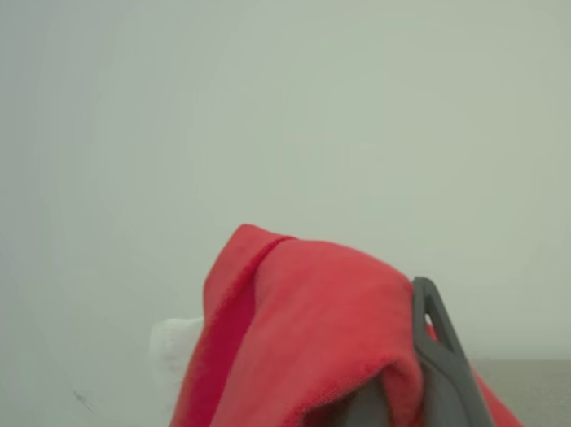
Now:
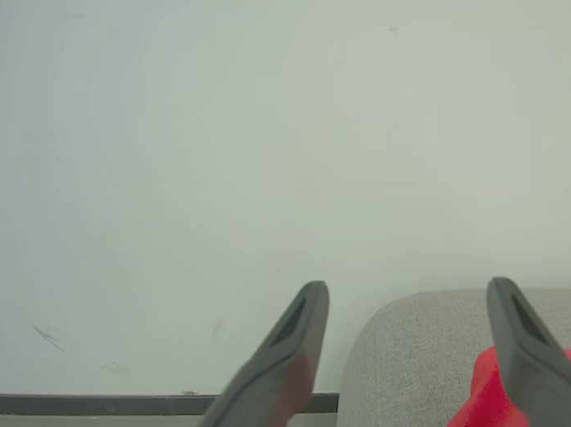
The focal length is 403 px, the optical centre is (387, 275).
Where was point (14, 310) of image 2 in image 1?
[58, 375]
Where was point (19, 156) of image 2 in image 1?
[87, 251]
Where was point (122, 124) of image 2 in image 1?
[171, 229]
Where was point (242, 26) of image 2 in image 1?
[267, 162]
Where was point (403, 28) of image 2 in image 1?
[385, 164]
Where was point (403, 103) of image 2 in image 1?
[387, 214]
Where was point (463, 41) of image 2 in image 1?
[429, 172]
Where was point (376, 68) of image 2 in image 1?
[366, 190]
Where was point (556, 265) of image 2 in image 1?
[520, 340]
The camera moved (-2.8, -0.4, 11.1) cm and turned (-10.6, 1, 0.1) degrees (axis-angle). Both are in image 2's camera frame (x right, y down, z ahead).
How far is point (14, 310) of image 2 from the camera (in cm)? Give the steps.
Match in image 1: (58, 375)
Lens distortion: too large to triangulate
Depth by eye ≈ 56.2 cm
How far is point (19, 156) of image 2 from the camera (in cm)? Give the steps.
Match in image 1: (87, 251)
Lens distortion: too large to triangulate
Depth by eye ≈ 45.1 cm
